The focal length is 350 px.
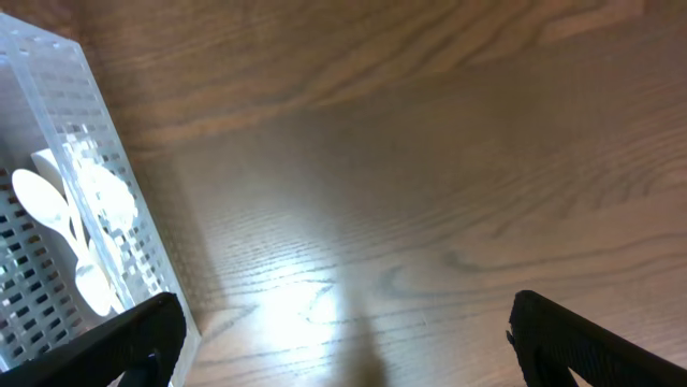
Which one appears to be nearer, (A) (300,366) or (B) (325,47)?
(B) (325,47)

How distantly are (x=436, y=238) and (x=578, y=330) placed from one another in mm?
301

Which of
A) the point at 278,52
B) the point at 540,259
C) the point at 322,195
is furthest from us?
the point at 540,259

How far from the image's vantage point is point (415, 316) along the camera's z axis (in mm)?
385

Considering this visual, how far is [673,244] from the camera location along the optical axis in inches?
14.79

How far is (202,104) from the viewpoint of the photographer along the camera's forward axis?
12.83 inches

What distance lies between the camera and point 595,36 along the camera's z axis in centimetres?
32.4

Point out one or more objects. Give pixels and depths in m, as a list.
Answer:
- bare wooden table (430, 161): 0.346 m

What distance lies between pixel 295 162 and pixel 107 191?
0.165 metres

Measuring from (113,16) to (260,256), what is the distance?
0.258 metres

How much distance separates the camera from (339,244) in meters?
0.363

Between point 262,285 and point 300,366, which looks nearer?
point 262,285

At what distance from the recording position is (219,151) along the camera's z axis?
13.24 inches

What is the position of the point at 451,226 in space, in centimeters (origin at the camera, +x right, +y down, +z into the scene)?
(11.6, 3.6, 36.2)

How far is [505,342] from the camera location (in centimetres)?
39.7

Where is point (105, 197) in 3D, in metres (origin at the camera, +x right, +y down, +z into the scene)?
(-0.199, 0.005, 0.294)

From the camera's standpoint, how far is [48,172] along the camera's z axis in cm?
32.8

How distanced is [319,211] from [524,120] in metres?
0.221
